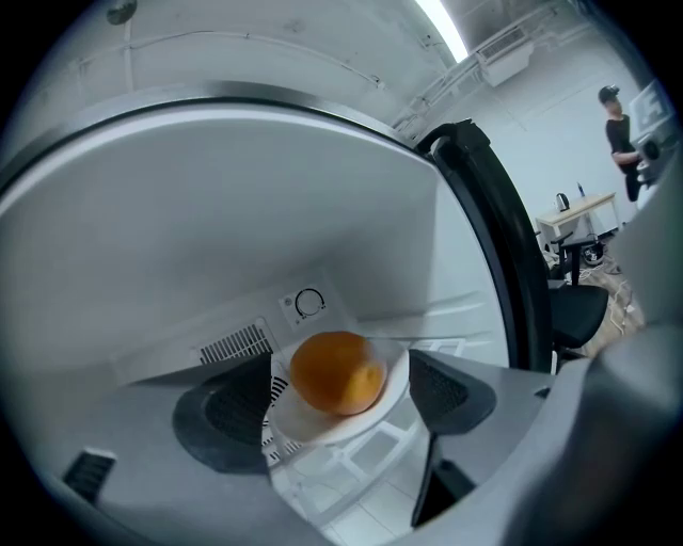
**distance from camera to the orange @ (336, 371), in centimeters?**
9.9 centimeters.

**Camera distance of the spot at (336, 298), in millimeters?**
260 millimeters.

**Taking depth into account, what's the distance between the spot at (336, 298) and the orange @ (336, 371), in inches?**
6.4 inches.

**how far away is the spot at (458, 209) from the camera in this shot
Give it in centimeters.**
11.0 centimeters.

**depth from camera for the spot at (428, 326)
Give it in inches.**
6.3 inches.

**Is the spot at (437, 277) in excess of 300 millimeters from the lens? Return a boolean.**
False

